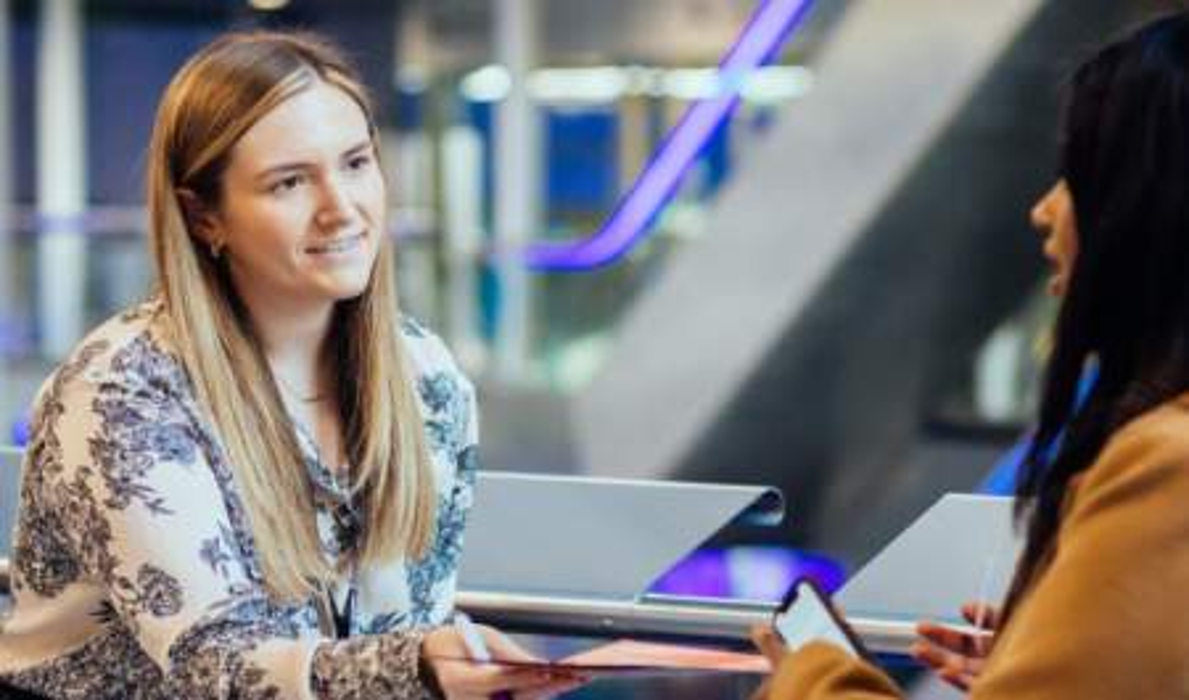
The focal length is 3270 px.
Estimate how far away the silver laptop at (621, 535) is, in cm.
315.4
